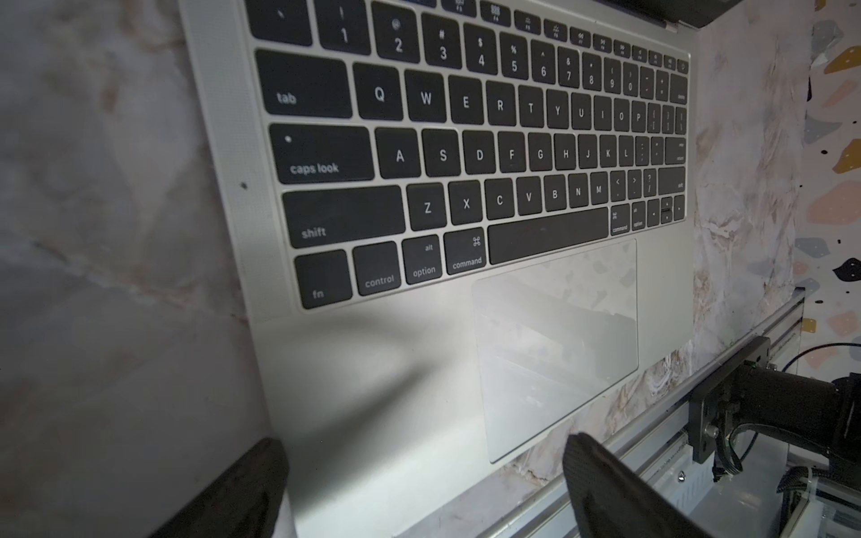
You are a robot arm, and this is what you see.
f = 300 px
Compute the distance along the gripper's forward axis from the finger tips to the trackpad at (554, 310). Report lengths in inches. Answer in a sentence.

Ignoring sideways offset, the trackpad at (554, 310) is ahead of the fingertips along the approach axis by 3.0 in.

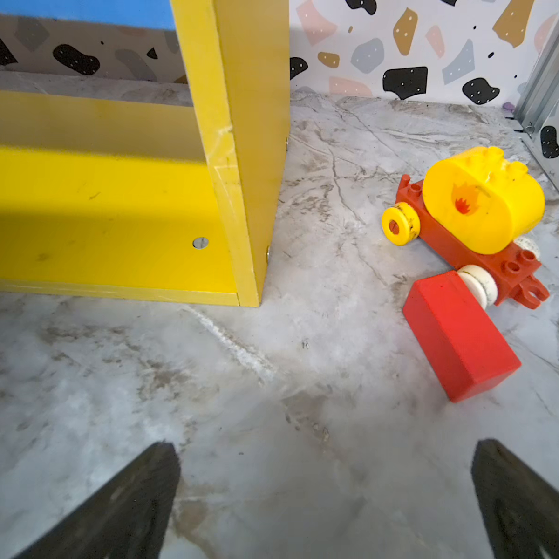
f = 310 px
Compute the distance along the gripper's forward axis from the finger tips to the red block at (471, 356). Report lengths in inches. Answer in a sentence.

Ignoring sideways offset, the red block at (471, 356) is ahead of the fingertips along the approach axis by 2.3 in.

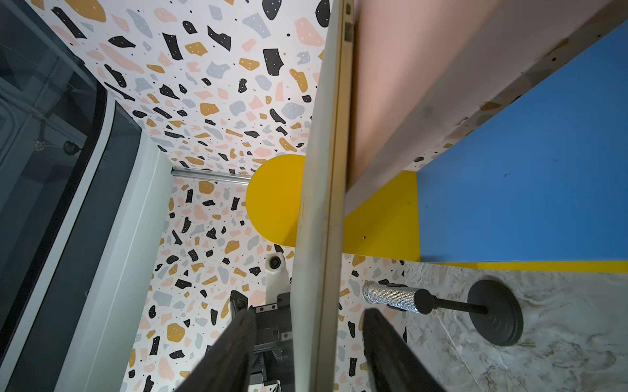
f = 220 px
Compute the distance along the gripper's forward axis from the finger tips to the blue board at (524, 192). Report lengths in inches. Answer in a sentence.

Ignoring sideways offset, the blue board at (524, 192) is ahead of the fingertips along the approach axis by 7.5 in.

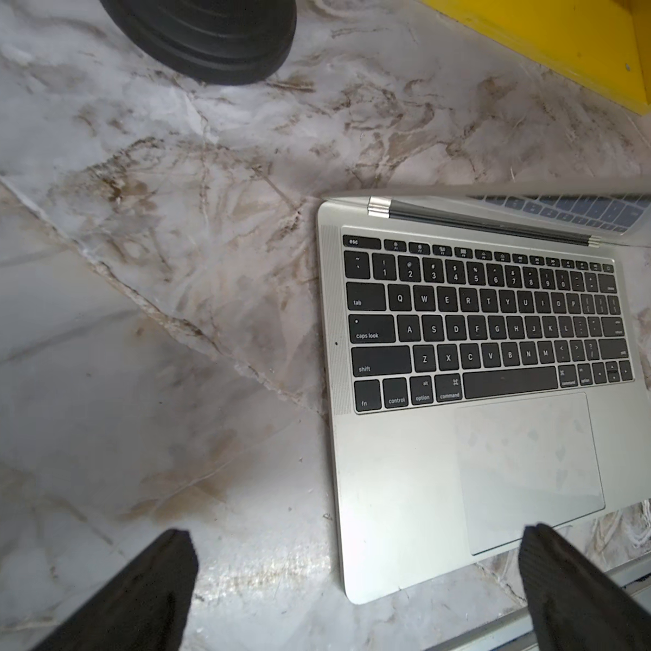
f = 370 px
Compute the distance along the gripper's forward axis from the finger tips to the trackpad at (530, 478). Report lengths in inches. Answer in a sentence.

Ignoring sideways offset, the trackpad at (530, 478) is ahead of the fingertips along the approach axis by 4.9 in.

